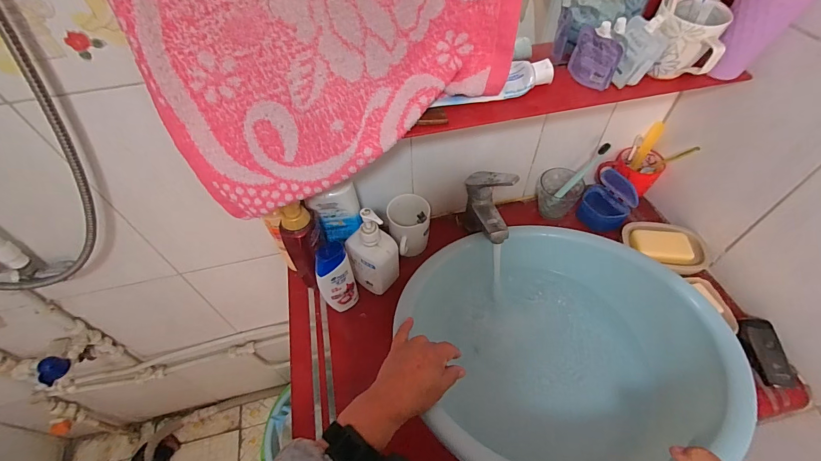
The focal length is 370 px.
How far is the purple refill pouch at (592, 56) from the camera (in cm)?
52.5
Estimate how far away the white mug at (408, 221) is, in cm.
71.5
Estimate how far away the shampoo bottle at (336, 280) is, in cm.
62.3
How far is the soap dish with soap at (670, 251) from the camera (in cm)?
71.3
